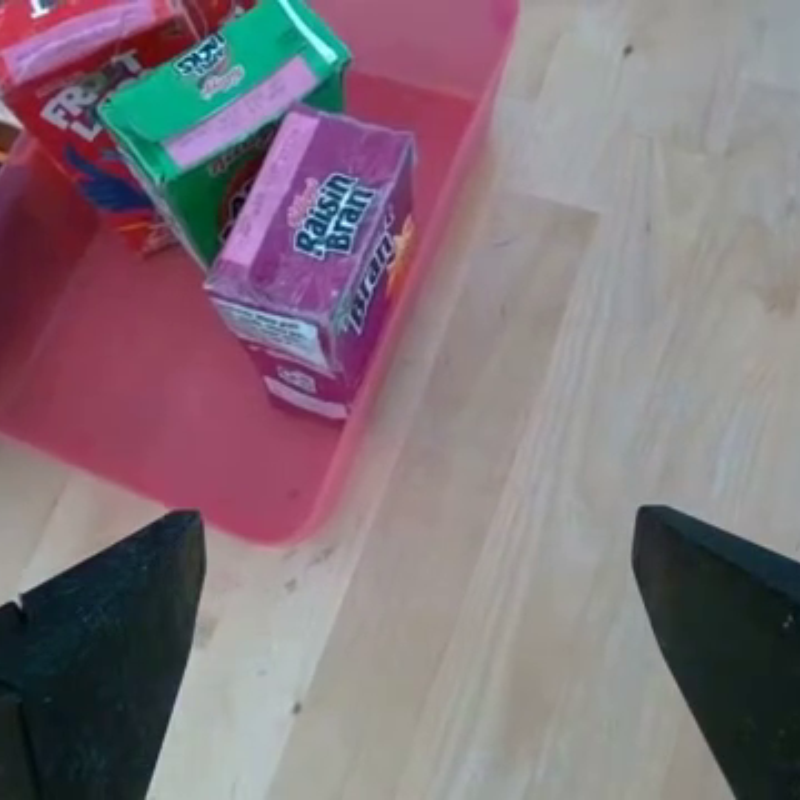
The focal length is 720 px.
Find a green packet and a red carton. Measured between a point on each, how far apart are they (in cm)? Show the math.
Green packet: at (192, 118), depth ≈ 23.2 cm
Red carton: at (58, 52), depth ≈ 24.3 cm
Difference across the image ≈ 5.6 cm
Depth difference = 24.3 − 23.2 = 1.1 cm
Total distance = √(difference across the image² + depth difference²) = √(5.6² + 1.1²) = 5.7 cm
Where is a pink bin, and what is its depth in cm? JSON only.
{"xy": [72, 352], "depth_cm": 35.2}
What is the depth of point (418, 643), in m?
0.296
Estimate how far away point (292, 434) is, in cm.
32.7
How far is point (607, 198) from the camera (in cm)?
33.9
